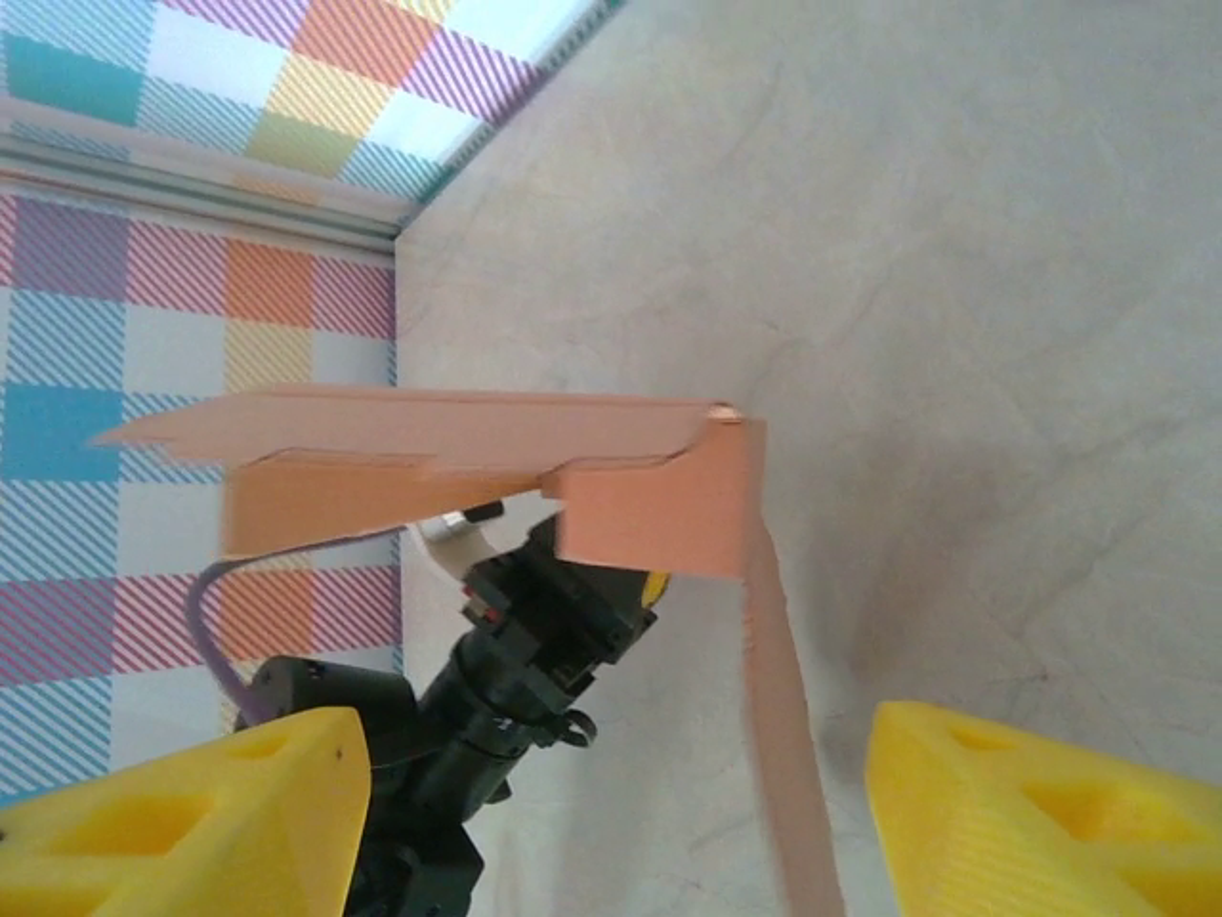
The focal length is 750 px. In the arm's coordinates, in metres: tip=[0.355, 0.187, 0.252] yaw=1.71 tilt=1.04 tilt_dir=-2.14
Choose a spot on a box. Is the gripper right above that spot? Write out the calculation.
Box: at (650, 501)
Spot straight below the gripper: (1213, 629)
Gap right in the image ~ -0.058 m
Gap up in the image ~ 0.037 m
Image right, in the arm's axes = (cos(yaw), sin(yaw)) = (cos(1.71), sin(1.71)) = (-0.139, 0.990)
Image up, in the arm's axes = (-sin(yaw), cos(yaw)) = (-0.990, -0.139)
Move = gap right * image right + gap up * image up = -0.058 * (-0.139, 0.990) + 0.037 * (-0.990, -0.139) = (-0.029, -0.063) m
Goal = tip + move = (0.355, 0.187) + (-0.029, -0.063) = (0.326, 0.124) m
Length of the move = sqrt((-0.029)**2 + (-0.063)**2) = 0.069 m
Lined up (within 0.02 m)? 0.069 >= 0.02, so no
